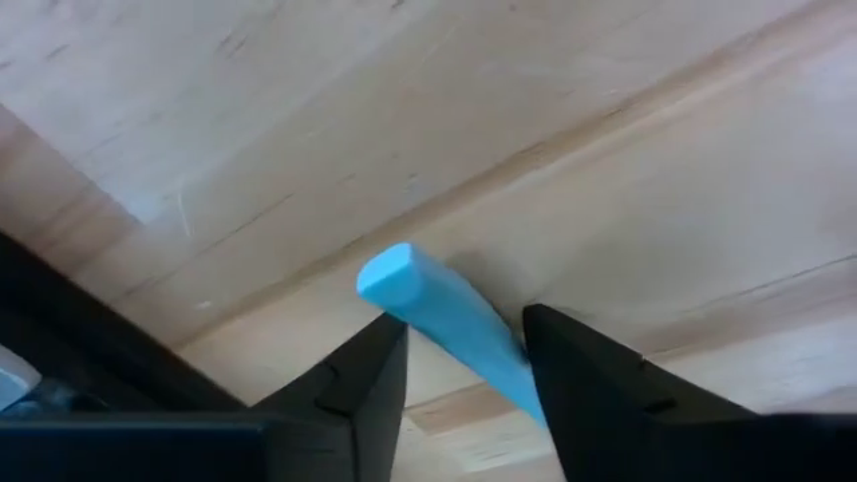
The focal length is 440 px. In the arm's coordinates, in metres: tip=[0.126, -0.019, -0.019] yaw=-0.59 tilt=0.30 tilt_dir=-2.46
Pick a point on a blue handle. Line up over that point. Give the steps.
Blue handle: pixel (447, 322)
Spot straight below the gripper: (472, 320)
Offset right in the image ≈ -0.005 m
Offset up in the image ≈ 0.015 m
Image right, in the arm's axes = (cos(yaw), sin(yaw)) = (cos(-0.59), sin(-0.59)) = (0.831, -0.556)
Image up, in the arm's axes = (-sin(yaw), cos(yaw)) = (0.556, 0.831)
Move = offset right · image right + offset up · image up = -0.005 · (0.831, -0.556) + 0.015 · (0.556, 0.831) = (0.004, 0.015) m
Target = tip + move = (0.126, -0.019) + (0.004, 0.015) = (0.130, -0.004) m
Distance to move = √(0.004² + 0.015²) = 0.016 m
Lined up before moving (within 0.02 m)? 0.016 < 0.02, so yes
